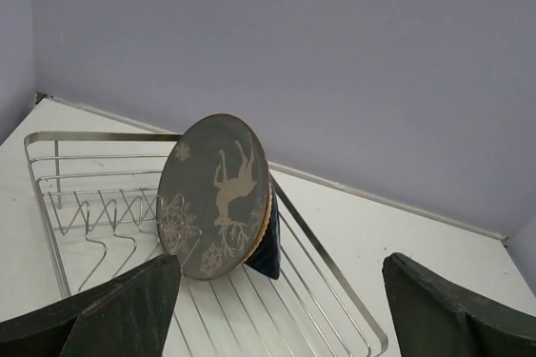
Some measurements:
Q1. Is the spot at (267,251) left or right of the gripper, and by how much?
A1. Left: 0.032 meters.

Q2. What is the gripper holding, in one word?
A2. Nothing

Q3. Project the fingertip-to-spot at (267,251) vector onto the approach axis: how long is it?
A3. Around 0.194 meters.

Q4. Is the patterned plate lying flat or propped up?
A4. It is propped up on its edge.

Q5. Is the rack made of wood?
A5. No, metal wire

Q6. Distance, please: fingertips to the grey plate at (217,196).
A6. Around 0.340 meters.

